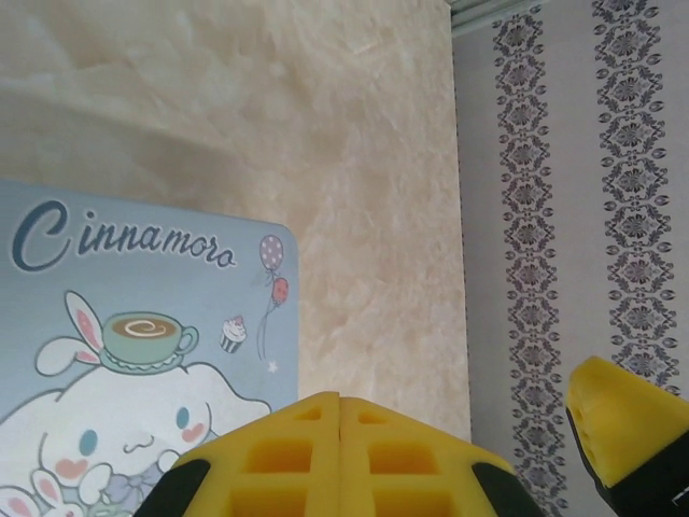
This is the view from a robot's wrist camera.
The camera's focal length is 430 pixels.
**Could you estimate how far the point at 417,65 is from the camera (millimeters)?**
Roughly 517 mm from the viewpoint.

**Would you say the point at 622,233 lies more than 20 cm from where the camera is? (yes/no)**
Yes

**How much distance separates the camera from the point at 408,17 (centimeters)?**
That's 50.4 cm.

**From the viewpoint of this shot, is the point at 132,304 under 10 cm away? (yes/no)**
No

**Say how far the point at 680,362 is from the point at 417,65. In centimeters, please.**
Roughly 49.2 cm in a straight line.

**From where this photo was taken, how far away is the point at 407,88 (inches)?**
Estimated at 19.4 in.

